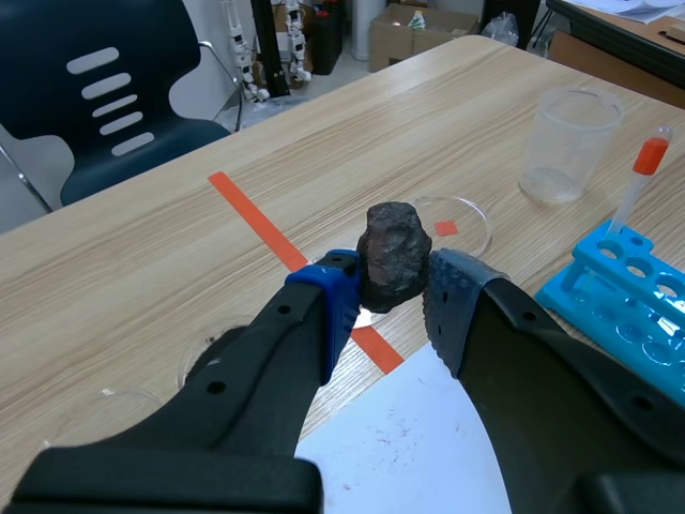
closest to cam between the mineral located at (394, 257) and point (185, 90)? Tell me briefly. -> the mineral located at (394, 257)
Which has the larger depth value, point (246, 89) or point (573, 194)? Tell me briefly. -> Point (246, 89), by depth.
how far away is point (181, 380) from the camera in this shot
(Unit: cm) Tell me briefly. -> Approximately 32.3 centimetres.
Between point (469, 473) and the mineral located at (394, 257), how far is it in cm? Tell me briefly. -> Close to 20.7 centimetres.
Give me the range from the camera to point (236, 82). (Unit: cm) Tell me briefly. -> Estimated at 185.2 centimetres.
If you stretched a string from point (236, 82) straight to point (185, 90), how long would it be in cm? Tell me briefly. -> Approximately 37.7 centimetres.
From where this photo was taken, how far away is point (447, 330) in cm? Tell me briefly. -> About 13.2 centimetres from the camera.
